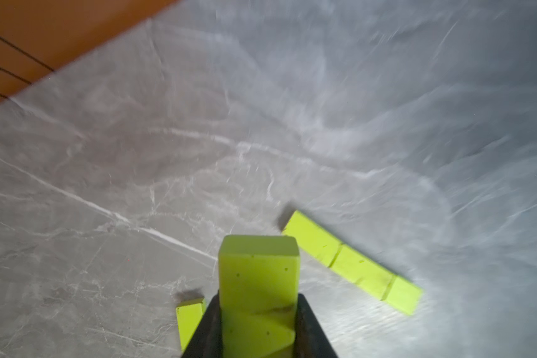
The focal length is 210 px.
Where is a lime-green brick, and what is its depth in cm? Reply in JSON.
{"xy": [403, 295], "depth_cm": 22.0}
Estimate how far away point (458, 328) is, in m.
0.227
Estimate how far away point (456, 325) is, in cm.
22.7
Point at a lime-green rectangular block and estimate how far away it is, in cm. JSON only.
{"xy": [258, 263], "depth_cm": 8.2}
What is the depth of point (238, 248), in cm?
8.6
